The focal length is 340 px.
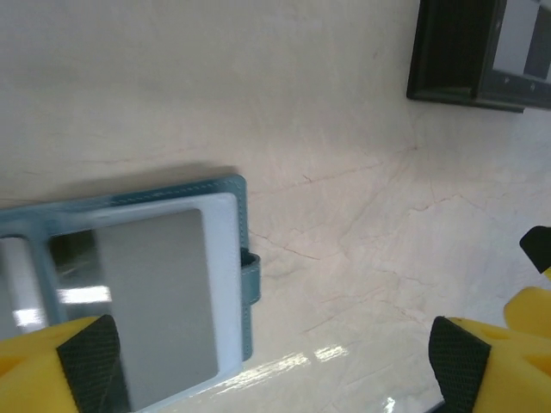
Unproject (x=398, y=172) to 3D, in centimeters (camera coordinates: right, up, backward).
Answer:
(8.7, 2.4, -23.0)

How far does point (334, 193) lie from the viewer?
20.0 centimetres

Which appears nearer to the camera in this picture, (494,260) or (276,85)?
(276,85)

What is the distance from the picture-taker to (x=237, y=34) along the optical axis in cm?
14.2

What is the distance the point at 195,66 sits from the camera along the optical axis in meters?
0.136

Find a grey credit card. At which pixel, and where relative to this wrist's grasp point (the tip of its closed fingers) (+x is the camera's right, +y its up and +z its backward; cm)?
[155, 301], offset (-4.8, -0.4, -4.6)

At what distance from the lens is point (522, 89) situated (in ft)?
0.704

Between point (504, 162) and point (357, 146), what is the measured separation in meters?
0.213

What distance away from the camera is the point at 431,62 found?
20.2cm

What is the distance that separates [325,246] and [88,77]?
15.0cm

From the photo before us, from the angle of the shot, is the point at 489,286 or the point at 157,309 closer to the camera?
the point at 157,309

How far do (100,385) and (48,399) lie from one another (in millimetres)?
20

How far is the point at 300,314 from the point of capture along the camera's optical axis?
21.0cm

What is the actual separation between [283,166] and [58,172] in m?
0.099

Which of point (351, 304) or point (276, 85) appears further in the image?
point (351, 304)

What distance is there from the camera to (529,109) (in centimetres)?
32.5

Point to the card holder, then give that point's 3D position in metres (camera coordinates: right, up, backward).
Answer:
[225,258], at (-0.020, -0.023, -0.149)

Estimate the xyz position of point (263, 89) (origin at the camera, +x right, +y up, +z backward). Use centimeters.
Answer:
(-0.3, 5.4, -15.6)

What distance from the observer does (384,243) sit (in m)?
0.242
